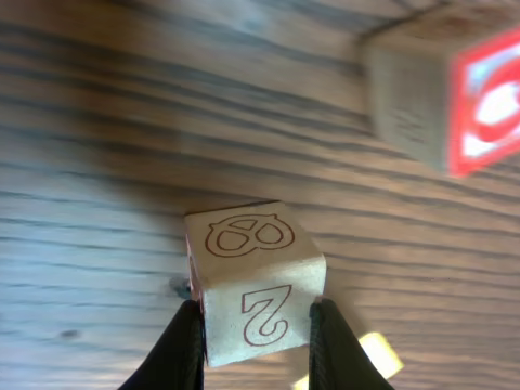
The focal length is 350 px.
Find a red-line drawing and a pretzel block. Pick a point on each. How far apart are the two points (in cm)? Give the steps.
Red-line drawing: pixel (263, 334), depth ≈ 8.8 cm
Pretzel block: pixel (258, 267), depth ≈ 8.2 cm
Difference across the image ≈ 1.8 cm
Depth difference = 8.8 - 8.2 = 0.6 cm
Total distance = √(difference across the image² + depth difference²) = √(1.8² + 0.6²) = 1.9 cm
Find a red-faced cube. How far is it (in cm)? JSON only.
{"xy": [468, 65], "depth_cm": 6.8}
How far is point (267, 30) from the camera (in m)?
0.083
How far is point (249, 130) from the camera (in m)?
0.094
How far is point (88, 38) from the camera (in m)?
0.073
